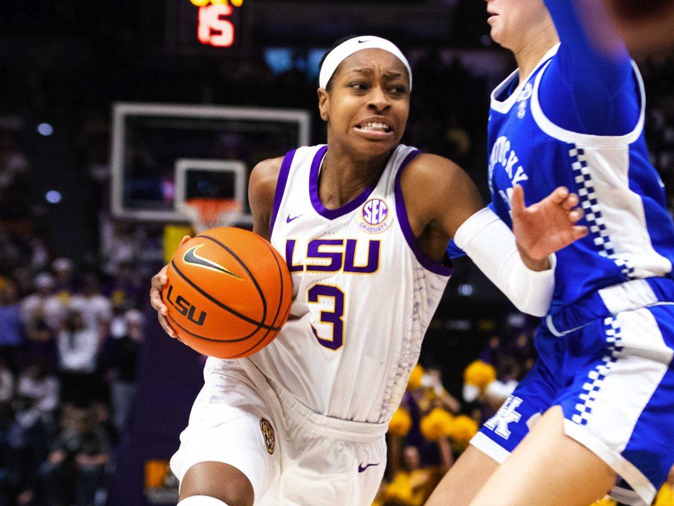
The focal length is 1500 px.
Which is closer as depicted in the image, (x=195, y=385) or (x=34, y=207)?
(x=195, y=385)

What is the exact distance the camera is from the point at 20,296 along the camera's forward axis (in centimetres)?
1797

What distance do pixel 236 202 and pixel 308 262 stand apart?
8779mm

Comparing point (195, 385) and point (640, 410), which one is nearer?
point (640, 410)

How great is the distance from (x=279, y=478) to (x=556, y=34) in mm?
1406

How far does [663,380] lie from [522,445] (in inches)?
14.2

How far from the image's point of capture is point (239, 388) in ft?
13.4

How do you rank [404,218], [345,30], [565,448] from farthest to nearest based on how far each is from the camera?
[345,30] > [404,218] > [565,448]

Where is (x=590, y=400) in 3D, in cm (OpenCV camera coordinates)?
(58, 33, 337)

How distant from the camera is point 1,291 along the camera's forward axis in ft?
56.7

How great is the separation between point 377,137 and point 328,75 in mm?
298

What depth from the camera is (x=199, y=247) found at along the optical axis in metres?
4.01

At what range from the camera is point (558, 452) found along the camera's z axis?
3.32m

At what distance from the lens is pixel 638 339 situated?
11.3ft

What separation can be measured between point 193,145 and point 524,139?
10167 millimetres

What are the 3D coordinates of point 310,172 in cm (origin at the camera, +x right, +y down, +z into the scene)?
(-7, -23, 425)

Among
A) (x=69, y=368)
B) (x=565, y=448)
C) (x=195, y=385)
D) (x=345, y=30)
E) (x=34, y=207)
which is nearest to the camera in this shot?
(x=565, y=448)

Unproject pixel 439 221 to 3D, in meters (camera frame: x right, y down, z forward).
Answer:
(0.28, -0.08, 4.08)

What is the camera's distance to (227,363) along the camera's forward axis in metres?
4.13

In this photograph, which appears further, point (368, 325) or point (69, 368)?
point (69, 368)

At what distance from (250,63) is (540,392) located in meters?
19.0

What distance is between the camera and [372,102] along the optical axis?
4028 millimetres

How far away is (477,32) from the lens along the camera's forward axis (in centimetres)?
2556
